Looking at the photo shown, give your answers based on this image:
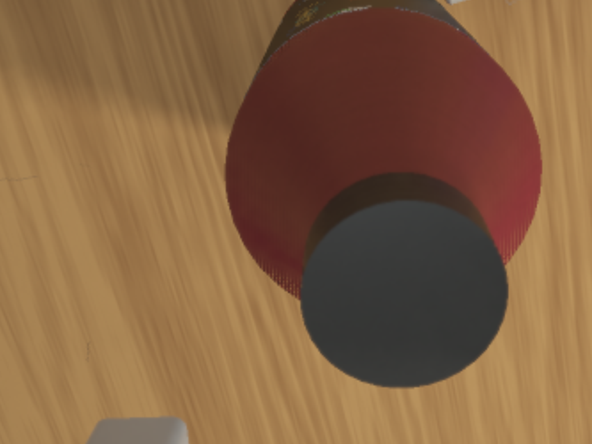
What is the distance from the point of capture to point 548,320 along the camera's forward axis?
314 millimetres

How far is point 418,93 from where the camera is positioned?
143 mm

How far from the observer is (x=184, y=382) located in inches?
13.01

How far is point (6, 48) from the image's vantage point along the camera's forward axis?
0.942 ft

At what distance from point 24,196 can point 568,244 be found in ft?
0.65

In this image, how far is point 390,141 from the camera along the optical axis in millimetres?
135

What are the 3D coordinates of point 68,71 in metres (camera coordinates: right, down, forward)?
(-0.075, -0.050, 0.289)

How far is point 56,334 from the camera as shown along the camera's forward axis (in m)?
0.33

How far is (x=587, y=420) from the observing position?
0.33 meters

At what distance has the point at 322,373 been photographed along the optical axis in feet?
1.07

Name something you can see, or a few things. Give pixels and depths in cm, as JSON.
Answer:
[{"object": "bottle", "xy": [390, 235], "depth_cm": 11.5}]

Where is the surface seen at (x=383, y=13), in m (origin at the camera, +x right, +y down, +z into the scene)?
(0.017, -0.042, 0.165)
